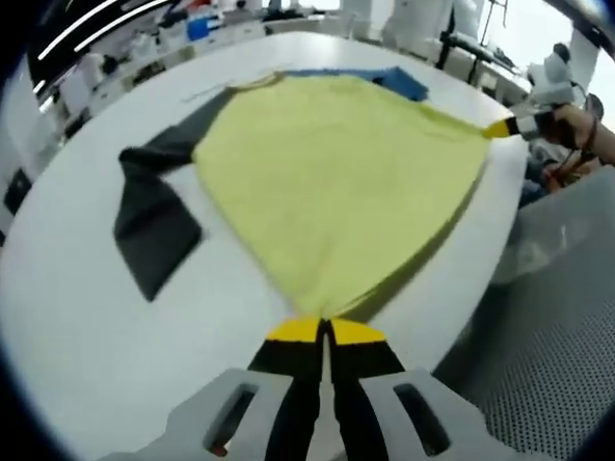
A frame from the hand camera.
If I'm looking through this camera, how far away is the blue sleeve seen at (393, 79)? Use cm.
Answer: Maybe 33.2 centimeters.
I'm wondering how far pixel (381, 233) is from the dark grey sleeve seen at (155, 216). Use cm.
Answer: roughly 21.8 centimeters
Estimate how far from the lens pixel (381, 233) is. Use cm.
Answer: The depth is 16.7 centimeters.
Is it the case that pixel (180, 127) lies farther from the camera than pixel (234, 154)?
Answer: yes
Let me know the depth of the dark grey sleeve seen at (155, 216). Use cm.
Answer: 18.9 centimeters from the camera.
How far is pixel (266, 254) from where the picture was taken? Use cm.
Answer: 16.5 centimeters from the camera.
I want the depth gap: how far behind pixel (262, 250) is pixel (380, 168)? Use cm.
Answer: Depth difference is 4.1 centimeters.
